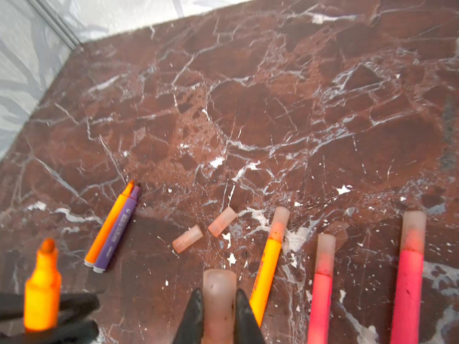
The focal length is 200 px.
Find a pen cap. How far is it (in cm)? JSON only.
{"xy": [228, 215], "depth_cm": 24.1}
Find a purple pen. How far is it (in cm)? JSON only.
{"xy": [115, 235], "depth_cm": 27.9}
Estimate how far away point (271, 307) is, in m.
0.199
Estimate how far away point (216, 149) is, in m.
0.299
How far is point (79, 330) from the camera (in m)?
0.122
